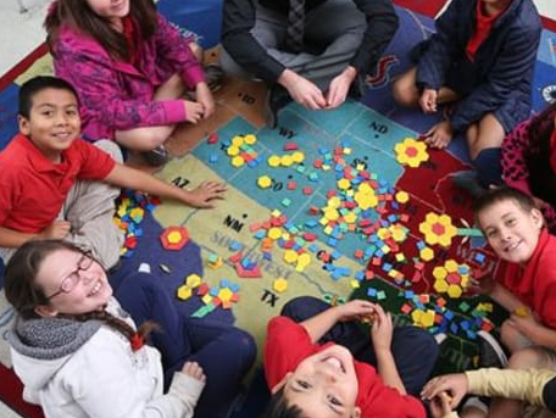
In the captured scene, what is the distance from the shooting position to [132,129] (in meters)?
1.99

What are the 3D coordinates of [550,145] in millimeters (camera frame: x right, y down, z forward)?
(831, -193, 1660)

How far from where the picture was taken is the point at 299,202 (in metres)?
1.97

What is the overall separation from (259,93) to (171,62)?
0.36 m

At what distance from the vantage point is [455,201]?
1.95 metres

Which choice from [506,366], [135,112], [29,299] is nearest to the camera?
[29,299]

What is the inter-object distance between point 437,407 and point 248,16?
4.66ft

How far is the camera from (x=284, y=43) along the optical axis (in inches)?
86.7

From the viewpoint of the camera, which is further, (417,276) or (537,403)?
(417,276)

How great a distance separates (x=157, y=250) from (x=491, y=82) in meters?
1.29

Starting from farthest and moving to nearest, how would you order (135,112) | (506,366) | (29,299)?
(135,112), (506,366), (29,299)

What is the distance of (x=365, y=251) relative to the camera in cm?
186

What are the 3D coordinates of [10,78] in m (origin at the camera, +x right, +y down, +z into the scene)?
(-1.09, -0.54, 2.36)

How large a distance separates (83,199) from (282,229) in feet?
2.12

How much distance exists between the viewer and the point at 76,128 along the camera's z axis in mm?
1609

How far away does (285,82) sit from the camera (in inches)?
78.0

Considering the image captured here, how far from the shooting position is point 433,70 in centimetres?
203

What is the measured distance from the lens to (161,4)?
2565 mm

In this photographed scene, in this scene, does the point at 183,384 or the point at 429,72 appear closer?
the point at 183,384

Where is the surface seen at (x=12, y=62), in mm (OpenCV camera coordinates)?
(-1118, -623, 2427)

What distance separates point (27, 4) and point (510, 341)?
2.49 m

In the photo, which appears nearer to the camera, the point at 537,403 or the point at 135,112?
the point at 537,403

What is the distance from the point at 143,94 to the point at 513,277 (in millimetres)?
1403
